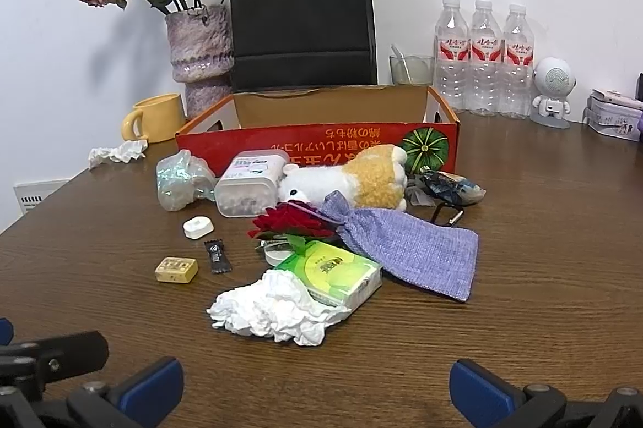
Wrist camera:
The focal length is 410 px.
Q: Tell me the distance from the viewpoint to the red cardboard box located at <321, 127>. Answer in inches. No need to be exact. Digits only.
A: 17
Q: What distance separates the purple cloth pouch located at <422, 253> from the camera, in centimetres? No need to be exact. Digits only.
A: 31
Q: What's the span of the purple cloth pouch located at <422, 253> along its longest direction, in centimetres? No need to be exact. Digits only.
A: 12
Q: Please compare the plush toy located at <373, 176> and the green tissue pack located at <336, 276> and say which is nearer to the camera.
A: green tissue pack
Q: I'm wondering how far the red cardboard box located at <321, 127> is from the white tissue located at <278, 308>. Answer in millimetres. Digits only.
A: 250
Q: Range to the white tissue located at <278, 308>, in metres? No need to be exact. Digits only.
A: 0.26
